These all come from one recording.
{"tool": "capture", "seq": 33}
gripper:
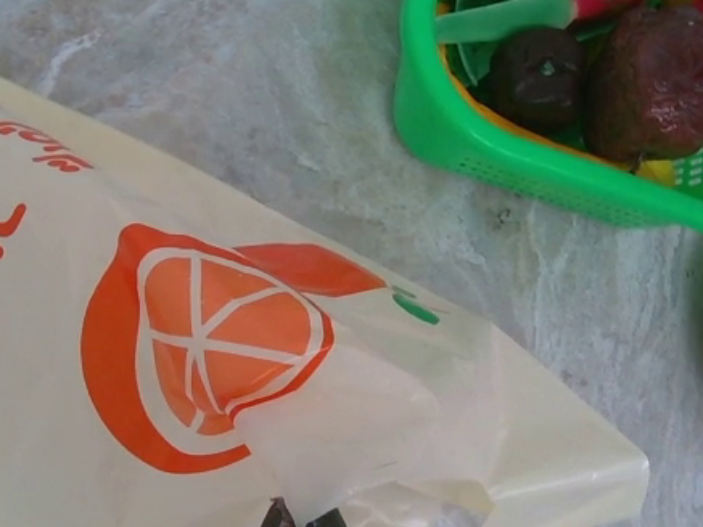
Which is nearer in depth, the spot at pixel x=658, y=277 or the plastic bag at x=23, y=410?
plastic bag at x=23, y=410
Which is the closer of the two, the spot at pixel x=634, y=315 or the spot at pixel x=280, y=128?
spot at pixel x=280, y=128
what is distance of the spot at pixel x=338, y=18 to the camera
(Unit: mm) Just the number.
406
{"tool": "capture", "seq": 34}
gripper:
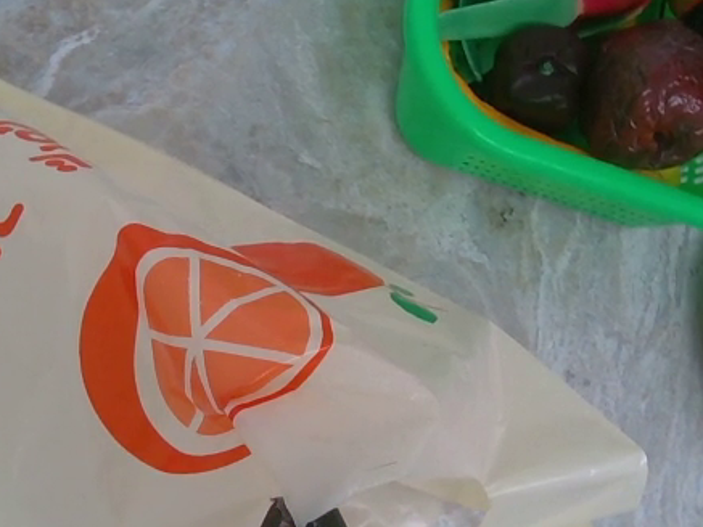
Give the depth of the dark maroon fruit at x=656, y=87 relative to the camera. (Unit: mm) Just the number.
349
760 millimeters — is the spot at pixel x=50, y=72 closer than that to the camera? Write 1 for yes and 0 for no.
1
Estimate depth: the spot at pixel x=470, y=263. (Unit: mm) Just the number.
395
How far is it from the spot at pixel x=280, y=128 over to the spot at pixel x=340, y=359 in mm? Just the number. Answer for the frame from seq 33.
273
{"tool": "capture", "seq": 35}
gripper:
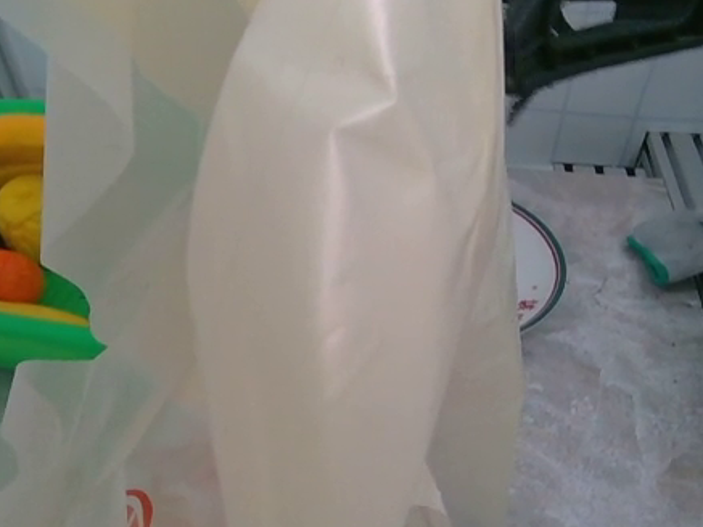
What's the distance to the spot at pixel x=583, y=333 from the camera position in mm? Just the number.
479
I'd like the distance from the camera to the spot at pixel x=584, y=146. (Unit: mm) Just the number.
713
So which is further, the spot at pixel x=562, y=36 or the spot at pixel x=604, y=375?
spot at pixel x=604, y=375
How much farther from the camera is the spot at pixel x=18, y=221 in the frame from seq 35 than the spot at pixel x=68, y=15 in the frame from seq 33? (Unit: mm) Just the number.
148
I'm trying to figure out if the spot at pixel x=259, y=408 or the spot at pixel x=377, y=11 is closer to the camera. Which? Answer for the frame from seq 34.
spot at pixel x=259, y=408
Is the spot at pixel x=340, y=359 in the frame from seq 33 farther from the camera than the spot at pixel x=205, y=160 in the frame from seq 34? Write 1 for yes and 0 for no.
0
